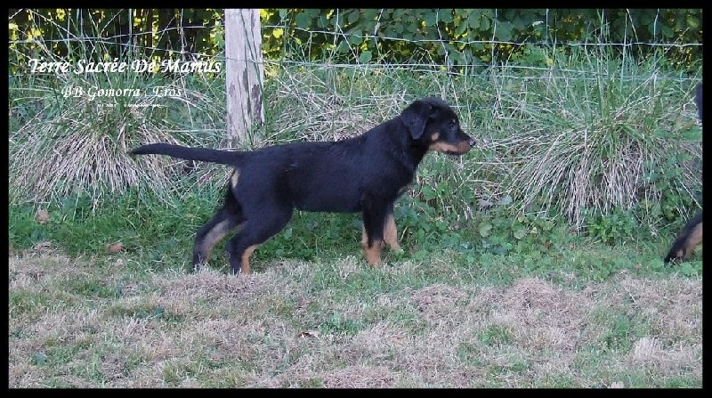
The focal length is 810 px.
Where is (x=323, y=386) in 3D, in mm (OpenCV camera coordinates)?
(-148, 857, 3703)

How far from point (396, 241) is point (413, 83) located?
6.19 ft

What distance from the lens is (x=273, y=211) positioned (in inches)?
213

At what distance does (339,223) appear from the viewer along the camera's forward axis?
20.4 feet

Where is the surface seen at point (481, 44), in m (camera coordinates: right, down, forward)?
(1.23, -1.51, 7.90)

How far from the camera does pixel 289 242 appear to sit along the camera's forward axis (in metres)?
6.05

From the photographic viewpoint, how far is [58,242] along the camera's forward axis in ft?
19.9

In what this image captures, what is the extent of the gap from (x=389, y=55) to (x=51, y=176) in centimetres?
363

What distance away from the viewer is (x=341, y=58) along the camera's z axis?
25.7 ft

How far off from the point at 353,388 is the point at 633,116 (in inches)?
140

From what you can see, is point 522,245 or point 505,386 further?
point 522,245

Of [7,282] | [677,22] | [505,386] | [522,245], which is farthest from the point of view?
[677,22]

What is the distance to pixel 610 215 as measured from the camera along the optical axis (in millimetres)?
6004

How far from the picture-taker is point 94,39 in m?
6.88

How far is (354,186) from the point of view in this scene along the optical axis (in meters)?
5.58

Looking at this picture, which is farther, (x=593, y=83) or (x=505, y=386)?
(x=593, y=83)

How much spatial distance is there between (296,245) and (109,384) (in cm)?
240

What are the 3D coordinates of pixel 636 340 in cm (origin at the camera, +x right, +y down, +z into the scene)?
(142, 71, 409)

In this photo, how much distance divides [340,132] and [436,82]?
100 centimetres

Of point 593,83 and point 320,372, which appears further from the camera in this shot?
point 593,83

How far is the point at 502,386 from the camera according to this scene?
145 inches

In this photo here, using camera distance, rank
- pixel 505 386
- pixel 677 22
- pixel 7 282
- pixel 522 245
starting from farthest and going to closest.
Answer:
pixel 677 22
pixel 522 245
pixel 7 282
pixel 505 386

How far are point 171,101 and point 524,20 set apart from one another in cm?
354
